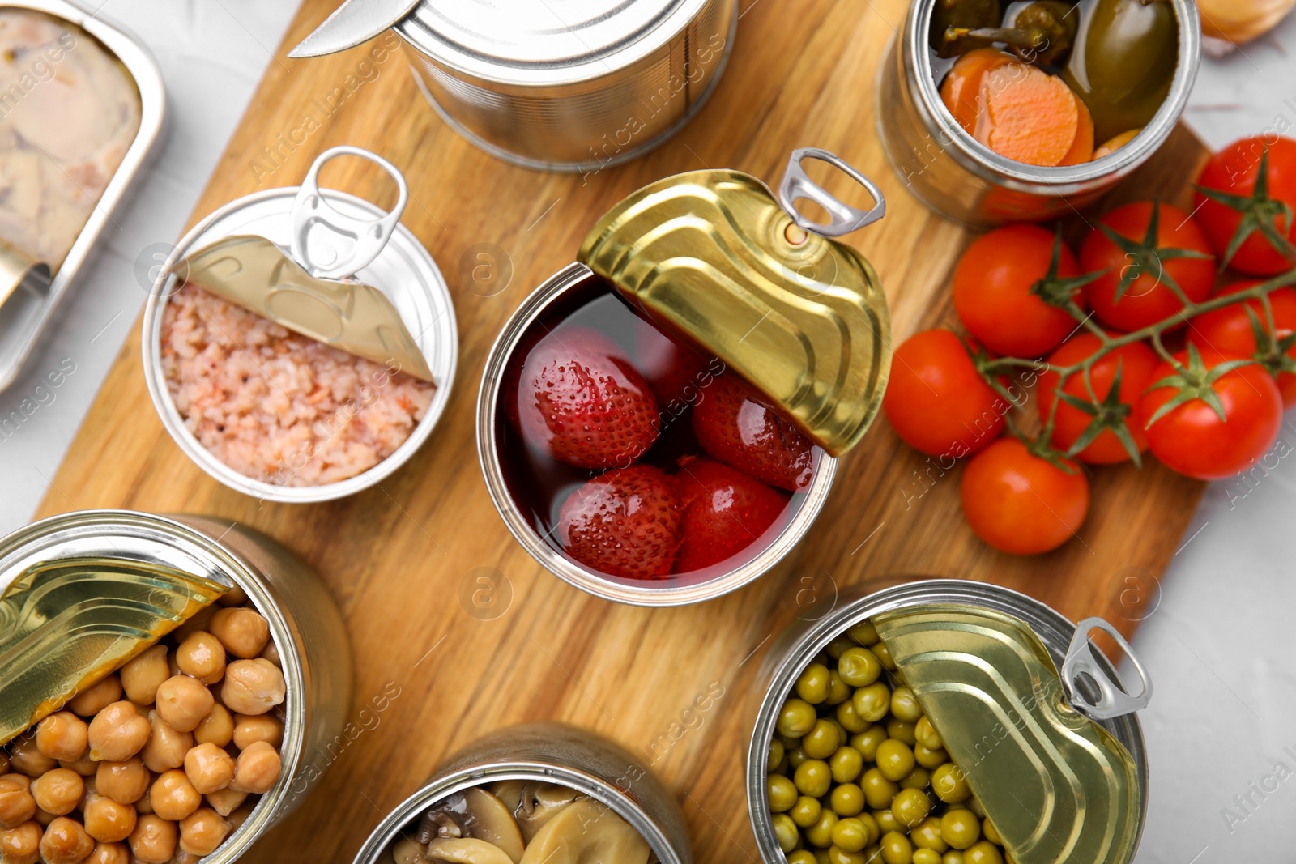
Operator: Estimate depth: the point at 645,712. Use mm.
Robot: 286 millimeters
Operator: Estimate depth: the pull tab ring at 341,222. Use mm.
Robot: 279 millimeters
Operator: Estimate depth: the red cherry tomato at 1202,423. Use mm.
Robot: 259 millimeters
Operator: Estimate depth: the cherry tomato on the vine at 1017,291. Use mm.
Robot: 267 millimeters
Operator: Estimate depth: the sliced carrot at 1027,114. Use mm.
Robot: 255 millimeters
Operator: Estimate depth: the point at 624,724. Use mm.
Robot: 286 millimeters
